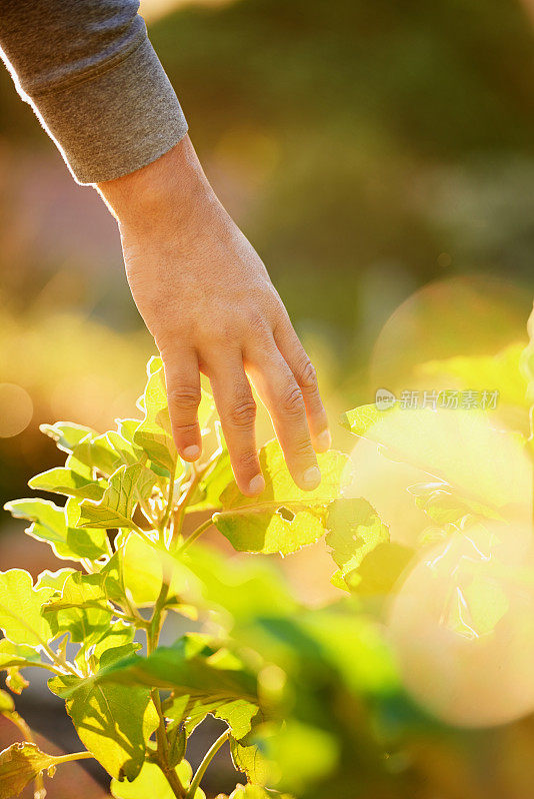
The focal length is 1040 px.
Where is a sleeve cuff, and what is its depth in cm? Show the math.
Pixel: (113, 118)
Opposite edges: (55, 142), (173, 92)
Apparent size = √((173 - 55)² + (142 - 92)²) = 128 px
Real size ≈ 8.4 cm
Depth = focal length · real size / apparent size = 1040 · 8.4 / 128 = 68.2 cm
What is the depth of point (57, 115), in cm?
68.6
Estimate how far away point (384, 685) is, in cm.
37.0
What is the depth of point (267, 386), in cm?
69.0
